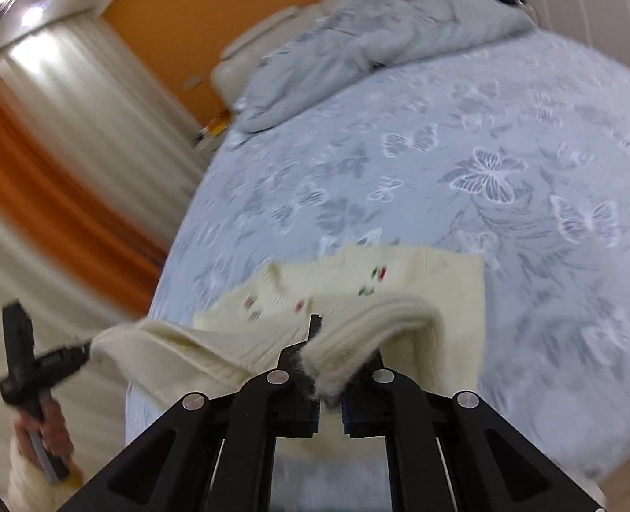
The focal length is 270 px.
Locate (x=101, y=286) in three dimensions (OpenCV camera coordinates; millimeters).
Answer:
(-1106, 154, 1086)

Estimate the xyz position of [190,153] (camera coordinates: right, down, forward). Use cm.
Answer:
(-100.3, -81.2, 190.3)

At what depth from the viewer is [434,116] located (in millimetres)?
522

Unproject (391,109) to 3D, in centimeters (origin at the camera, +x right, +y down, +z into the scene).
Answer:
(20.0, -39.2, 63.5)

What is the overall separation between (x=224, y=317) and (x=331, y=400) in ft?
1.464

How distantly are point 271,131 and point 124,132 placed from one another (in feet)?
3.871

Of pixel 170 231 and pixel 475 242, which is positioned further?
pixel 170 231

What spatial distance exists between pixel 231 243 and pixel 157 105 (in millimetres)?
1930

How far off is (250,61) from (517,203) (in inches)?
73.12

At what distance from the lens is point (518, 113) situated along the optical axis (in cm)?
38.5

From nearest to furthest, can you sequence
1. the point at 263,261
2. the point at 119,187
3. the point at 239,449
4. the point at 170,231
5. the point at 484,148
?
the point at 239,449 → the point at 484,148 → the point at 263,261 → the point at 119,187 → the point at 170,231

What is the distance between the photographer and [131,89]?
1.431 metres

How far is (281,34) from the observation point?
134.2 cm

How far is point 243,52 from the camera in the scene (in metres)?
1.460

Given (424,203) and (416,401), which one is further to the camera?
(424,203)

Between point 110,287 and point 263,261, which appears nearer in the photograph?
point 263,261

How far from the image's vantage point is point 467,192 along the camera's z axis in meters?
0.362

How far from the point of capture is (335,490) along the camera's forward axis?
231 millimetres

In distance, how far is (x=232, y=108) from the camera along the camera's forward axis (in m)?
1.746

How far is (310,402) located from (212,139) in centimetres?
218.9

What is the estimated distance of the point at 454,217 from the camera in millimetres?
354

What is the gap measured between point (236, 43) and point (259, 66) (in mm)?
525

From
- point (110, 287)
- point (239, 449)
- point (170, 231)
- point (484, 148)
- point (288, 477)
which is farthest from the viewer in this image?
point (170, 231)
